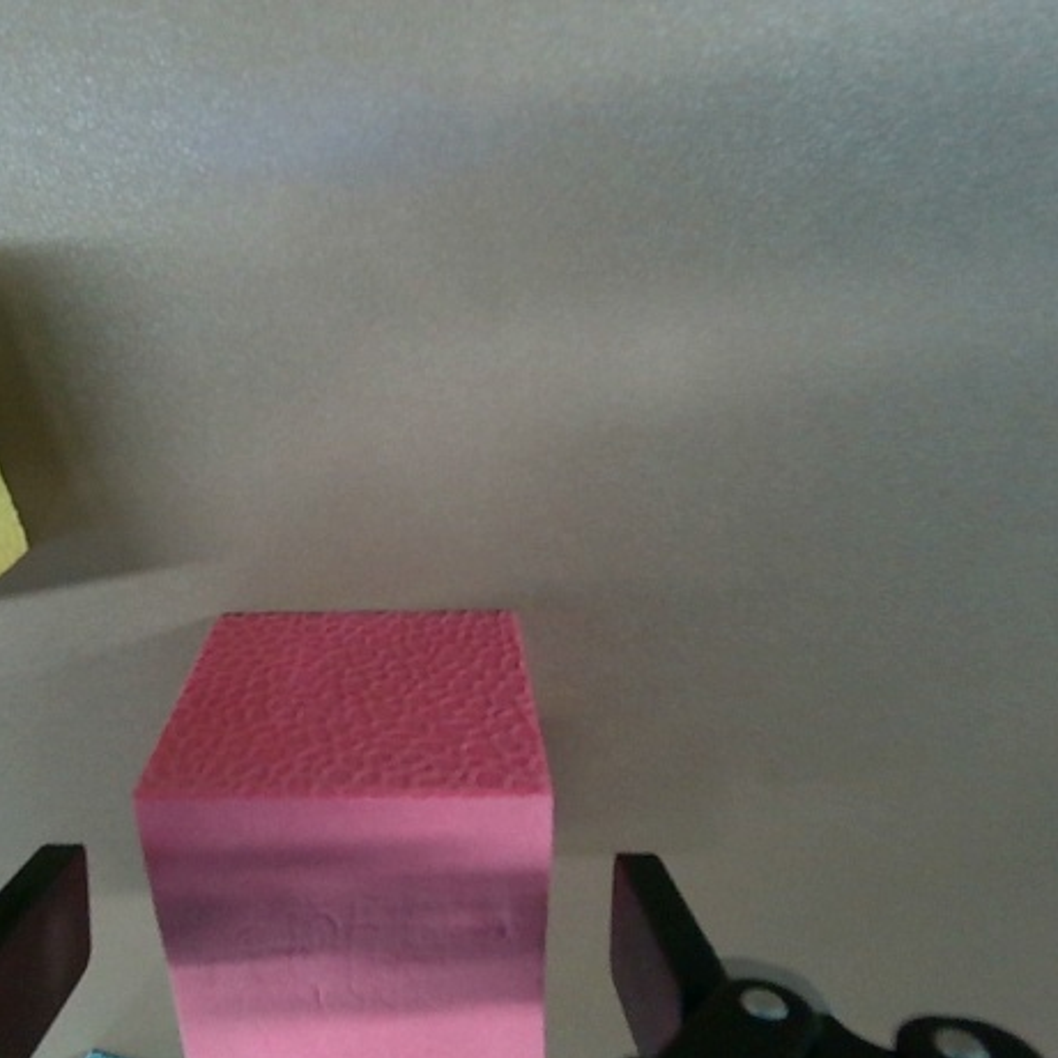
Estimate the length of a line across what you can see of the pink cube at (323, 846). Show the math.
Real span ≈ 5.9 cm
Opposite edges: (143, 846), (550, 846)
Span in pixels = 550 − 143 = 407 px
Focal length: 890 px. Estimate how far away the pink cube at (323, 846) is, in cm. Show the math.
Depth = focal length × real span ÷ span in pixels = 890 × 5.9 ÷ 407 = 12.9 cm
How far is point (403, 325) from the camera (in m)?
0.156
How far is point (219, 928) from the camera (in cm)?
13.5
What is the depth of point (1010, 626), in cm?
17.4
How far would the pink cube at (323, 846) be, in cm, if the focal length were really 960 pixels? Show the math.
Depth = focal length × real span ÷ span in pixels = 960 × 5.9 ÷ 407 = 13.9 cm
